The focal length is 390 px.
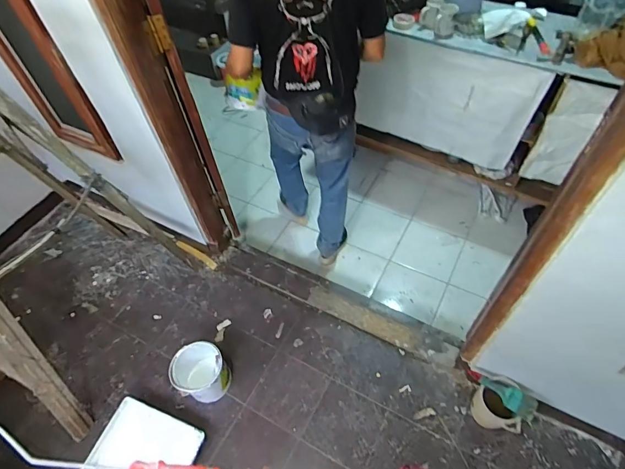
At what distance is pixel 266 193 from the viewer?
2384 millimetres

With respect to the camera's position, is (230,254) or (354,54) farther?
(230,254)

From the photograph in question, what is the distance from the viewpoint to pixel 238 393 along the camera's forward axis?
1.548m

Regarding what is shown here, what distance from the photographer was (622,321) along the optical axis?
0.982m

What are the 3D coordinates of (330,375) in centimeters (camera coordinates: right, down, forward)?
(7.4, 57.0, 157.3)

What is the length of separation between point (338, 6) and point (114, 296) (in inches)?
62.75

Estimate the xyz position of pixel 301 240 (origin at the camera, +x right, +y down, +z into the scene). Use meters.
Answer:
(-0.059, 0.034, 2.094)

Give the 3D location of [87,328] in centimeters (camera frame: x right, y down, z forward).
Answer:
(-103.9, 43.2, 179.5)

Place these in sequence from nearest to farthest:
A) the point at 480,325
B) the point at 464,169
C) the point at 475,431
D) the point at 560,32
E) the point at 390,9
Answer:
the point at 480,325 < the point at 475,431 < the point at 560,32 < the point at 390,9 < the point at 464,169

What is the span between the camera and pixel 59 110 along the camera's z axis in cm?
168.1

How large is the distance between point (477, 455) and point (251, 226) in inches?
58.70

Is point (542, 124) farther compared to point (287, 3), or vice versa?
point (542, 124)

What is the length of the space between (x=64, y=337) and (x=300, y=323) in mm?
1088

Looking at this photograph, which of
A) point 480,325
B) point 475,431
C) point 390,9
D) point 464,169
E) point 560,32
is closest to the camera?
point 480,325

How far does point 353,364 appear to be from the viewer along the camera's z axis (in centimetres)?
159.3

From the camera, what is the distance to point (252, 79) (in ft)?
5.177

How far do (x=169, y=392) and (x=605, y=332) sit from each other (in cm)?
150.8

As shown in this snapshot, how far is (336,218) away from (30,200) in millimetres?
1677

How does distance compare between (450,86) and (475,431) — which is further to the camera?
(450,86)

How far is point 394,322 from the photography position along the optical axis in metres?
1.668

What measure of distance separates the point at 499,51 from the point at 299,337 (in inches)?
57.27

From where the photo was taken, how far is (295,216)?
2195mm

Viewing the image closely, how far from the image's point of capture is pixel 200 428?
1466 mm
